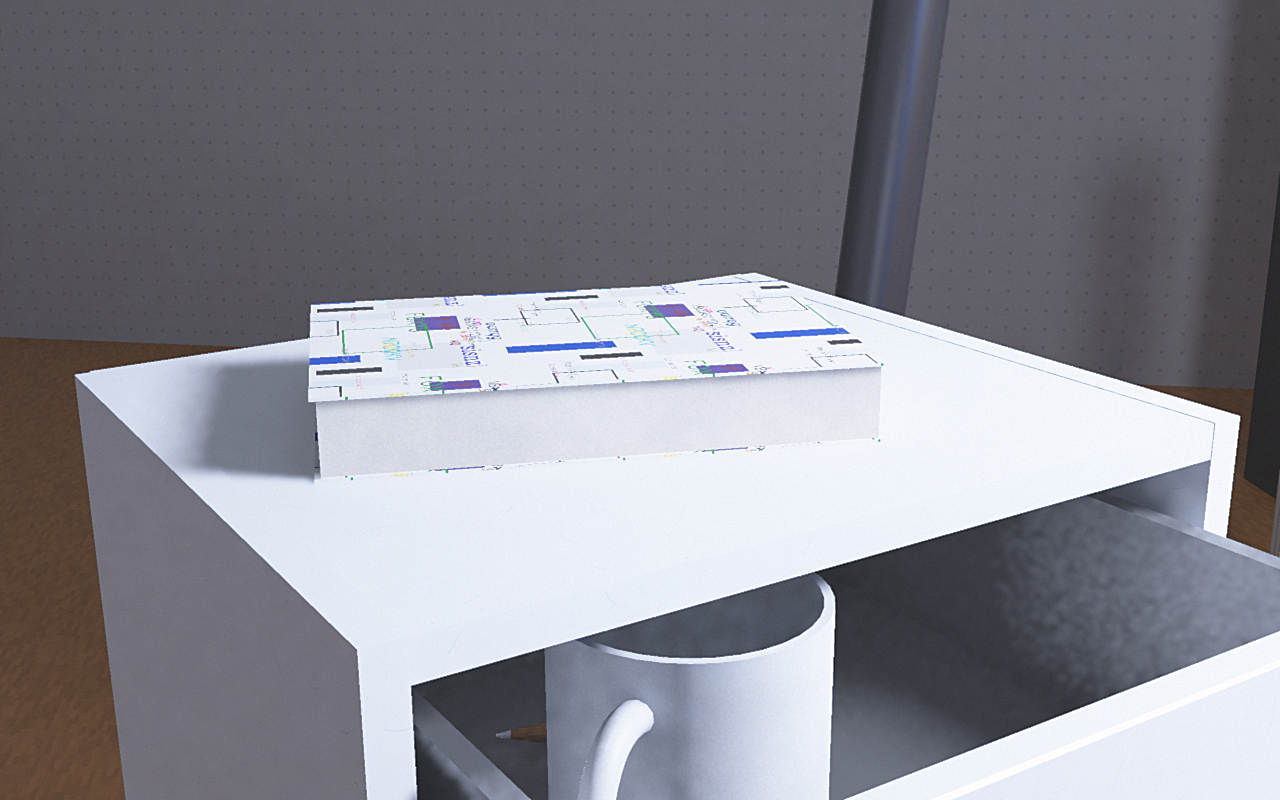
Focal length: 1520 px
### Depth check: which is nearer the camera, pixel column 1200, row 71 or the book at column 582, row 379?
the book at column 582, row 379

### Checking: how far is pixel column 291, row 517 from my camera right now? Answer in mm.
435 mm

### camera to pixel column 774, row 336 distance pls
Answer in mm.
521 mm

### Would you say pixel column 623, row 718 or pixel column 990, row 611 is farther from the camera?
pixel column 990, row 611

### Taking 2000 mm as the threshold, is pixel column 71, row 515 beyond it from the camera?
yes

